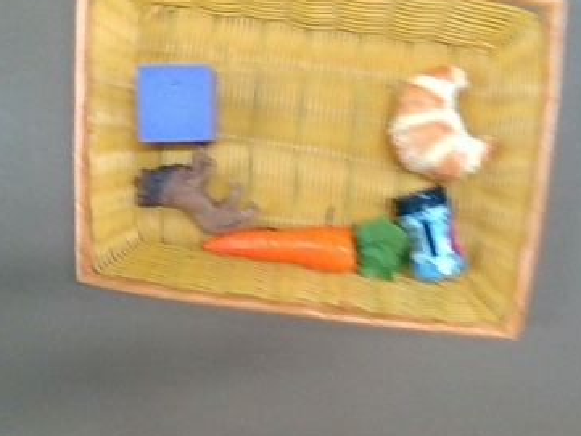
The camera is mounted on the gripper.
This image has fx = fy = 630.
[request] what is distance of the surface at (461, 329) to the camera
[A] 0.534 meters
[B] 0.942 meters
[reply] [A]
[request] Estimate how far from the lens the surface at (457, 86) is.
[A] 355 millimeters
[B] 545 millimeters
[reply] [B]
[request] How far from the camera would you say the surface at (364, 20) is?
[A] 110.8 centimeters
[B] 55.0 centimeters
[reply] [B]
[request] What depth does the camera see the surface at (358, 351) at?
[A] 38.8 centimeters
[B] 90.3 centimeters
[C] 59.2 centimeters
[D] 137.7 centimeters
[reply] [C]
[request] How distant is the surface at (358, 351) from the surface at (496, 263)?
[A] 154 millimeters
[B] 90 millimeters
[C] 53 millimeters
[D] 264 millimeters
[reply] [A]
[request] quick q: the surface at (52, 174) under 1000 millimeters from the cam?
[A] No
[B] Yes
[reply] [B]
